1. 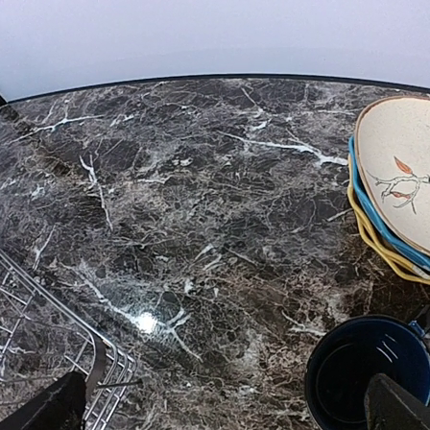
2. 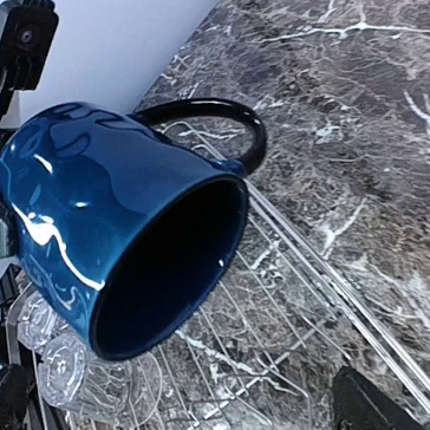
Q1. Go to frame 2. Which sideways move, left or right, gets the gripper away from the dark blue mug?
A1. right

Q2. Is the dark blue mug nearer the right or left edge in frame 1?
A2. right

